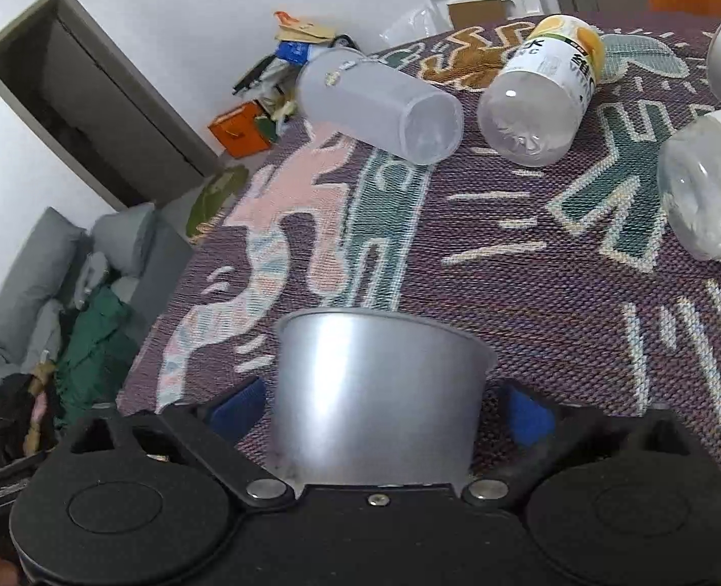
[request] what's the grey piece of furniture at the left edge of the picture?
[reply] a sofa
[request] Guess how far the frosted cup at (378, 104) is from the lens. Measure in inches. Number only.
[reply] 9.5
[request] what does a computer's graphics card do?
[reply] it handles the work of drawing images and video for the screen.
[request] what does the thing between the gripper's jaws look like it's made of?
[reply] it looks like it's made of metal.
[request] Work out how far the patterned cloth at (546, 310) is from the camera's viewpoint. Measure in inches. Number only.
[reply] 6.4
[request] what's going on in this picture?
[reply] a black gripper is around a silver container on a surface covered with a patterned cloth, with some clear bottles and a frosted cup further back and a grey sofa off to the left.
